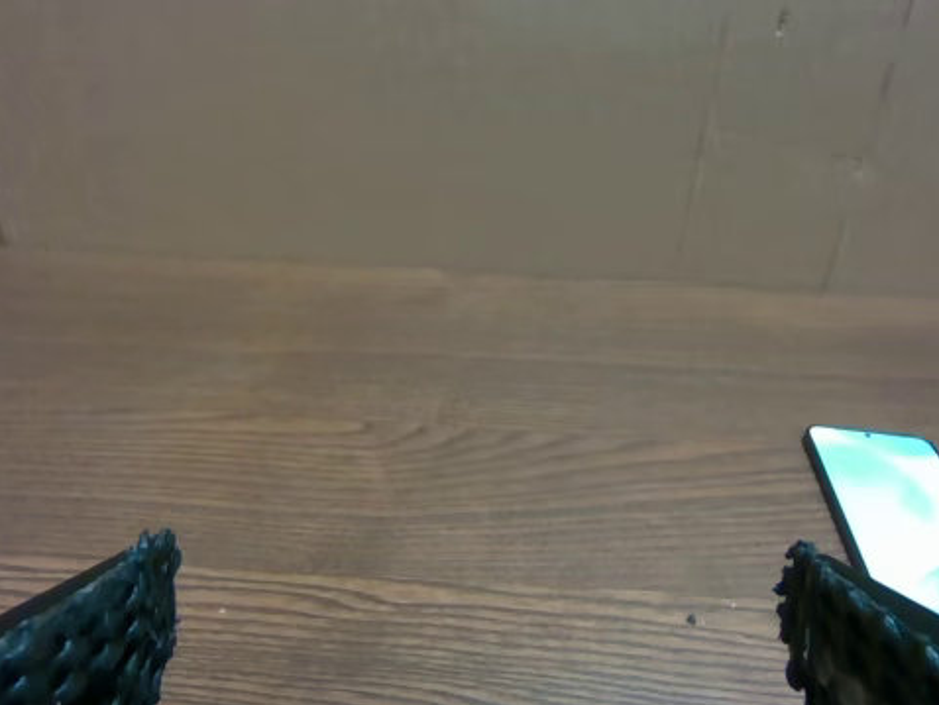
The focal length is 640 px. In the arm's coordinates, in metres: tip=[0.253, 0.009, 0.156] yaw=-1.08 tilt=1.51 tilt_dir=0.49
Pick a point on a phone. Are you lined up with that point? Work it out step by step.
Phone: pixel (920, 529)
Spot straight below the gripper: below the picture
Gap right in the picture ≈ 0.237 m
Gap up in the picture ≈ 0.177 m
Picture right, in the arm's axes = (cos(yaw), sin(yaw)) = (cos(-1.08), sin(-1.08)) = (0.471, -0.882)
Picture up, in the arm's axes = (-sin(yaw), cos(yaw)) = (0.882, 0.471)
Move = gap right * picture right + gap up * picture up = 0.237 * (0.471, -0.882) + 0.177 * (0.882, 0.471) = (0.268, -0.126) m
New position = tip + move = (0.253, 0.009) + (0.268, -0.126) = (0.521, -0.117) m
Length of the move = sqrt(0.268^2 + (-0.126)^2) = 0.296 m
Lined up (within 0.02 m)? 0.296 >= 0.02, so no
